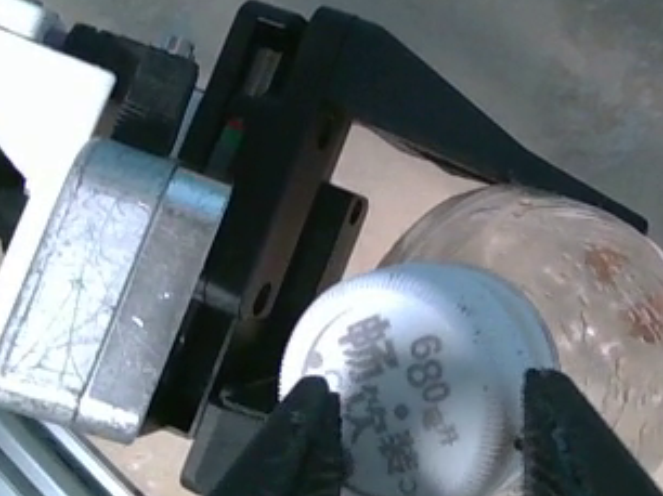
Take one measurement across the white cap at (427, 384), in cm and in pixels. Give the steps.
Actual size ≈ 3.0 cm
Opposite edges: (363, 273), (490, 494)
Size in the image = sqrt((490 - 363)^2 + (494 - 273)^2) = 255 px
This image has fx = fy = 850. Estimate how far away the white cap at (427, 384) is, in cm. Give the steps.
Depth = focal length * actual size / size in the image = 850 * 3.0 / 255 = 10.0 cm
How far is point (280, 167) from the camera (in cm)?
18.4
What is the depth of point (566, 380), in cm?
8.8
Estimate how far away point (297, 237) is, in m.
0.199
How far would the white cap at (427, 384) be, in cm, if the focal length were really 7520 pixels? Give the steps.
Depth = focal length * actual size / size in the image = 7520 * 3.0 / 255 = 88.5 cm
